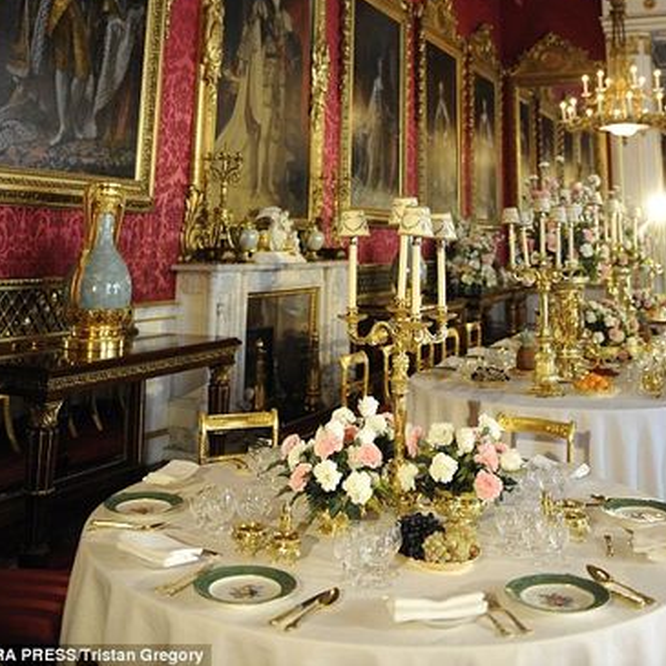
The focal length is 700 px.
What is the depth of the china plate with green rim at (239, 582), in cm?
161.2
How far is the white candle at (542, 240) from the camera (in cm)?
364.5
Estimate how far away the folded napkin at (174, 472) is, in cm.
246.4
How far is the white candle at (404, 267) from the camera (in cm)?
189.1
